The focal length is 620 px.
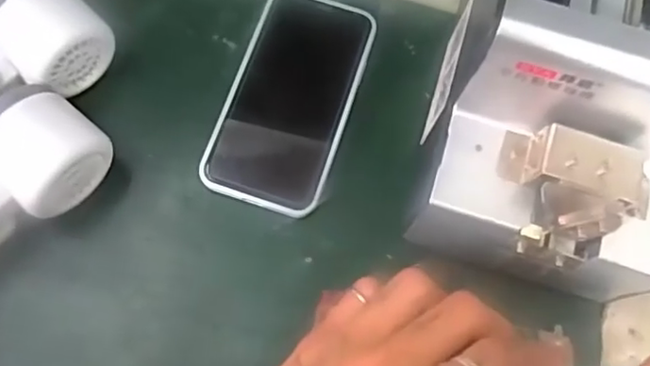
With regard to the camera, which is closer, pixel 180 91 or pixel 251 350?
pixel 251 350

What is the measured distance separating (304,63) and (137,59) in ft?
0.35

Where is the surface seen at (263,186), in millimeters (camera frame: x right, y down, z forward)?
(-37, 2, 371)

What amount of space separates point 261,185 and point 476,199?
0.13 m

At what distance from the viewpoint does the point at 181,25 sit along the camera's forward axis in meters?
0.40

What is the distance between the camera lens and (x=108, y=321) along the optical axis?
1.136ft

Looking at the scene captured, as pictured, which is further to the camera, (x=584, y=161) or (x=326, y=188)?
(x=326, y=188)

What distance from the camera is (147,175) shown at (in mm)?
370

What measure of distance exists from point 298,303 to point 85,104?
0.18m

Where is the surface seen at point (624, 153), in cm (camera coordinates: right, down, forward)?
(13.4, -1.4, 28.3)

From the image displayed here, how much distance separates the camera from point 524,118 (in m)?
0.31

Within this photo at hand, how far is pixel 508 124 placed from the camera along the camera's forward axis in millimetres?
311

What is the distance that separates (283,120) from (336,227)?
0.07 metres

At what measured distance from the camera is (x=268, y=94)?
0.39 meters

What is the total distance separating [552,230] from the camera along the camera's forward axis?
0.994ft

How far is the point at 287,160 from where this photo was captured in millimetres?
377

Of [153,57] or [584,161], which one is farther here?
[153,57]

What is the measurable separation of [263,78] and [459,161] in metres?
0.15

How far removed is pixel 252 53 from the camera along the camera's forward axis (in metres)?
0.40

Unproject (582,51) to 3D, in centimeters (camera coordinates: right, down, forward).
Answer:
(10.5, -5.4, 25.6)

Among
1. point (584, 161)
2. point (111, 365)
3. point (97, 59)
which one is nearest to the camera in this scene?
point (584, 161)

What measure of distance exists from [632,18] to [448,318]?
15.8 cm

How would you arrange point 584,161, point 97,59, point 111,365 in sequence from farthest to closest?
point 97,59
point 111,365
point 584,161
